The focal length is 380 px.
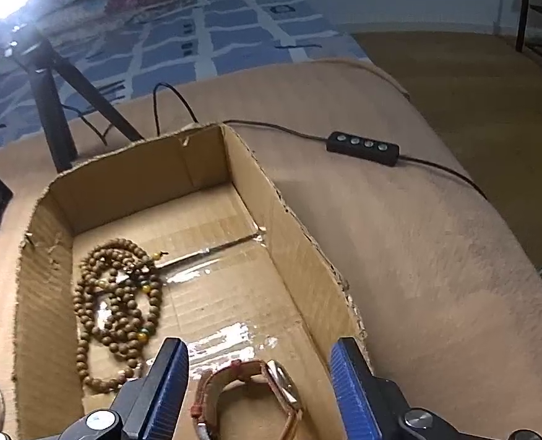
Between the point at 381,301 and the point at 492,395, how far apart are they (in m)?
0.098

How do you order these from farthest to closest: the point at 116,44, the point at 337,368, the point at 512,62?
the point at 512,62 > the point at 116,44 > the point at 337,368

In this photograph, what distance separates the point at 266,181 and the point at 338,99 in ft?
0.789

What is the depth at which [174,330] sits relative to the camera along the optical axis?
0.773 ft

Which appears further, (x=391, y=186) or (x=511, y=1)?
(x=511, y=1)

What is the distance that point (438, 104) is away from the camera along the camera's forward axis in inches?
41.57

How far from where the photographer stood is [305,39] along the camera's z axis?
636 mm

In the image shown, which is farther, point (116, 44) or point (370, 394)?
point (116, 44)

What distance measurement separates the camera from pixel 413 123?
397 mm

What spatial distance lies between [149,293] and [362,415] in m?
0.207

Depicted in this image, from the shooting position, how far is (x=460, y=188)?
31.2cm

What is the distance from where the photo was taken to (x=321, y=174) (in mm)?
339

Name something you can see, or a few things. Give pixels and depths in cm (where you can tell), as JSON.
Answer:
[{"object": "open cardboard box", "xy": [300, 236], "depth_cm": 21.4}, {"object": "reddish-brown strap", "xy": [252, 410], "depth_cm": 19.1}, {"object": "long brown bead necklace", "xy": [116, 302]}]

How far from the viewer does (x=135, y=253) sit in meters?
0.276

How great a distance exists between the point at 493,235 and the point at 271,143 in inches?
9.03

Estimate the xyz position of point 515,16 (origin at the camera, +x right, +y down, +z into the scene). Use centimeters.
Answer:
(125.4, -107.6, 145.8)

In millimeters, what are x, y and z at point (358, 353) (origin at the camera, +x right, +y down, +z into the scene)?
(25, 38, 102)

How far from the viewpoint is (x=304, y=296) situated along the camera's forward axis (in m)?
0.225
